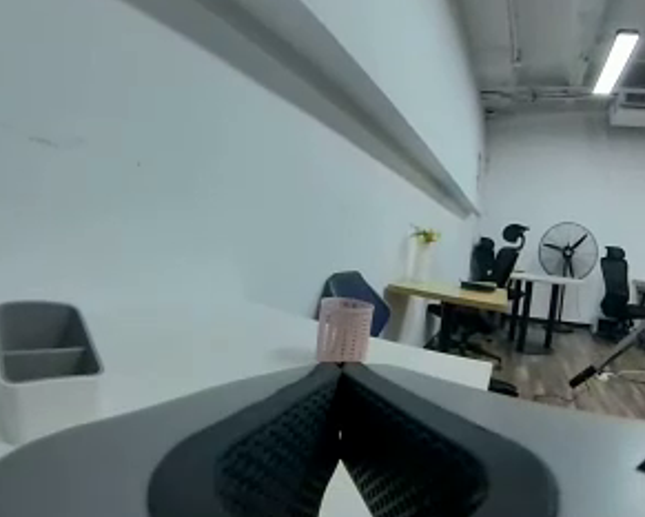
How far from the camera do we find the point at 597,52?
279.4 cm

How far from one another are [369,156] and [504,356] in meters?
2.578

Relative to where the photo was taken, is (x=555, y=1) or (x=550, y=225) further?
(x=550, y=225)

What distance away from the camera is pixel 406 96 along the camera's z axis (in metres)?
1.350

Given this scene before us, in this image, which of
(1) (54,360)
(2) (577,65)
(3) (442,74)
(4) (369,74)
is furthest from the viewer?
(2) (577,65)

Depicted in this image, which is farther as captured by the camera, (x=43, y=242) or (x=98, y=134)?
(x=98, y=134)

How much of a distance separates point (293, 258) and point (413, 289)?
0.958m

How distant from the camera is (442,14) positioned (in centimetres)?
190.2

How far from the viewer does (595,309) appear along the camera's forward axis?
3918 millimetres

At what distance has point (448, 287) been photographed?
199.5 cm

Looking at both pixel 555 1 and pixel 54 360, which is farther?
pixel 555 1

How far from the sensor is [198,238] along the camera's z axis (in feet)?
2.448

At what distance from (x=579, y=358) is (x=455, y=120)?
2.739 meters

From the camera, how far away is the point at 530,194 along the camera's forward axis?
437.7 centimetres

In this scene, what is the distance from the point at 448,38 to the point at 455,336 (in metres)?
2.485

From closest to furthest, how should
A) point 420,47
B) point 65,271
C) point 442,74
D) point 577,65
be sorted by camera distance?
point 65,271, point 420,47, point 442,74, point 577,65

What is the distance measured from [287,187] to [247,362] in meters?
0.599

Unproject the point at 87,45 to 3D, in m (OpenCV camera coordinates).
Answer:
(-0.421, -0.352, 0.442)

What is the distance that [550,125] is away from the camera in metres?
4.220

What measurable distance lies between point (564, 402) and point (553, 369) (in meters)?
0.719

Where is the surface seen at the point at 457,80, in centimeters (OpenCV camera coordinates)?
(118.6, -151.6, 249.7)

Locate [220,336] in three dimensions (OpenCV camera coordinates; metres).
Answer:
(-0.193, 0.151, 0.635)

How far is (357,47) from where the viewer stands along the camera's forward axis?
2.995 ft
